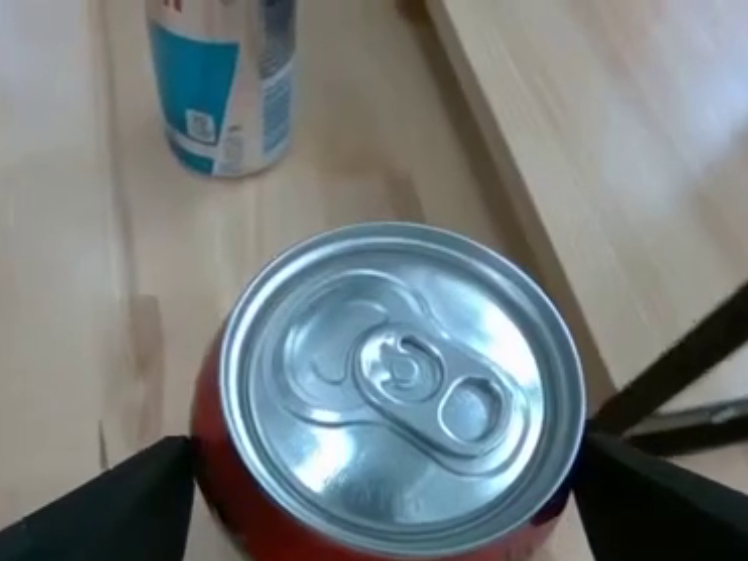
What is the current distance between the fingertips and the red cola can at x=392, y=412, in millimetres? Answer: About 19 mm straight-line.
